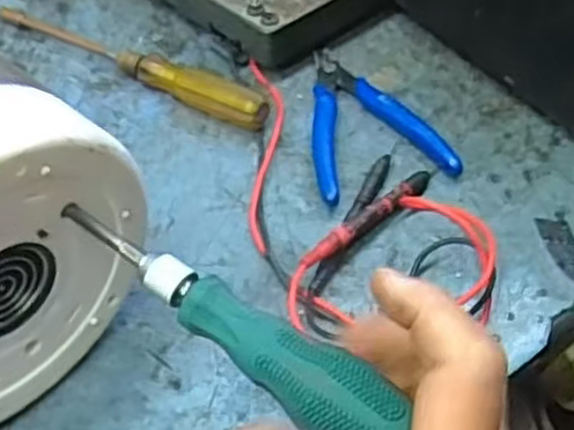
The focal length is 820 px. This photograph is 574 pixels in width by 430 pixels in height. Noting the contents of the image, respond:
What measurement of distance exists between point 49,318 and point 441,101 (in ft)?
0.88

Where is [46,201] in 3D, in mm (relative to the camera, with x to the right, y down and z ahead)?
(-92, -5, 317)

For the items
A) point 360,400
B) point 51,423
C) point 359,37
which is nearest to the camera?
point 360,400

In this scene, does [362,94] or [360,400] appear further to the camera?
[362,94]

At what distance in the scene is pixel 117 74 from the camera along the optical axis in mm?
521

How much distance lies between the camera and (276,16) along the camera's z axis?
483mm

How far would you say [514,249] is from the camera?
42.9 centimetres

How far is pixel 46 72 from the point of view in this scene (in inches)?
20.65

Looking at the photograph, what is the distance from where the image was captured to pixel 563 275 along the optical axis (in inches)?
16.36

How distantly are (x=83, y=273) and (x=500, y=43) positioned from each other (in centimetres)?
27.8

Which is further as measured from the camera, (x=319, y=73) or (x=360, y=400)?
(x=319, y=73)

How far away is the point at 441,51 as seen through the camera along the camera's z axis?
1.731 ft

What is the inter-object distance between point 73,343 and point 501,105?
0.29 metres

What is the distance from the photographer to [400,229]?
438 millimetres

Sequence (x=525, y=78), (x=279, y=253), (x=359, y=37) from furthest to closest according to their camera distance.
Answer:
(x=359, y=37) → (x=525, y=78) → (x=279, y=253)

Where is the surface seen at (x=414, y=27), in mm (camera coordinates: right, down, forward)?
(85, -126, 542)

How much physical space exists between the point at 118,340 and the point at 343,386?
166 millimetres

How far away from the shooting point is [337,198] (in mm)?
446

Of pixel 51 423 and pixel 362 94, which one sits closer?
pixel 51 423

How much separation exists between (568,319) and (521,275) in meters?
0.03

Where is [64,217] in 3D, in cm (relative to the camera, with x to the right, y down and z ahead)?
(-8.9, 0.1, 33.1)

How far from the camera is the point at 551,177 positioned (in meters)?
0.46

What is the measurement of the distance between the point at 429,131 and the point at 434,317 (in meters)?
0.24
